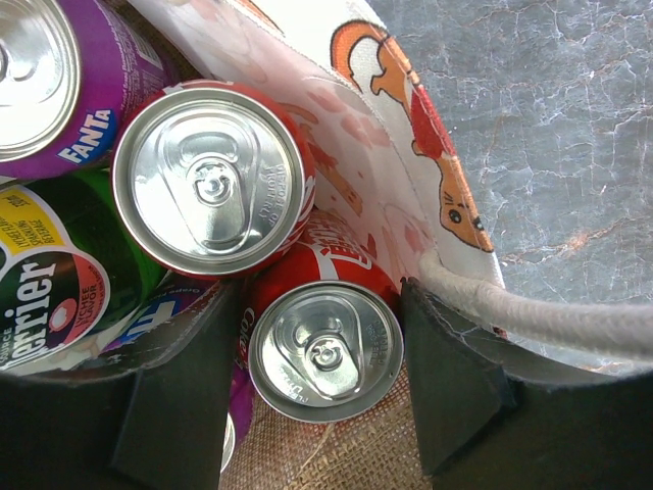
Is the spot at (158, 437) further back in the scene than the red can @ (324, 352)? no
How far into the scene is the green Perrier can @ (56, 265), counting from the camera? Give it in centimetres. ~11.2 cm
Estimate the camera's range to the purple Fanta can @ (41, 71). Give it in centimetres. ~10.6 cm
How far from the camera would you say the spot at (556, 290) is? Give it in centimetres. ~27.2 cm
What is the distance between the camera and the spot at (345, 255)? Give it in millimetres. ~138 mm
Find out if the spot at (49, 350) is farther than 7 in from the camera no
